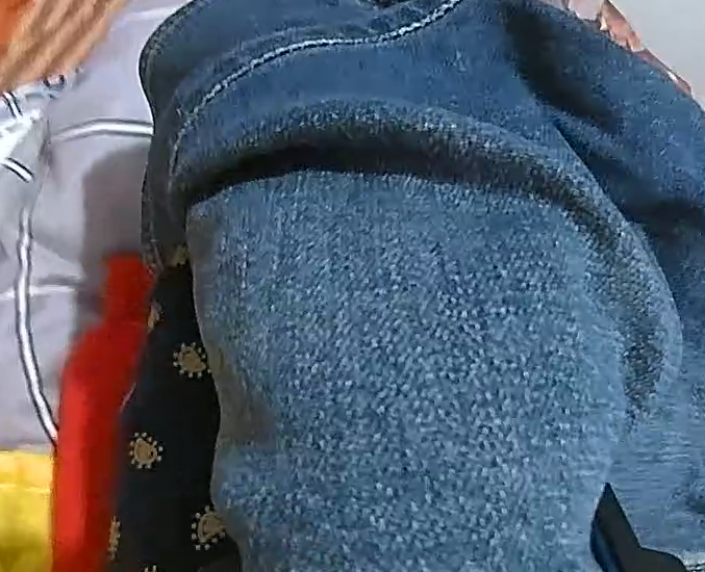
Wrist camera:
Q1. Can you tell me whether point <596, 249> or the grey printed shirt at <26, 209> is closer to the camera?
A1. point <596, 249>

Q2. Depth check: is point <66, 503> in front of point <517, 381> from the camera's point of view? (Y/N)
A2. N

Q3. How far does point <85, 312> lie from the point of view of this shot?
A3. 25.5 centimeters

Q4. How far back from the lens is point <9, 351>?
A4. 24.7 centimeters

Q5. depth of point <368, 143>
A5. 10.3 centimeters

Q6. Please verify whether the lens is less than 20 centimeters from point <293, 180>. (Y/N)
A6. Y

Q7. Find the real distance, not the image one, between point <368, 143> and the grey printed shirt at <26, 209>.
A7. 23.0 centimeters

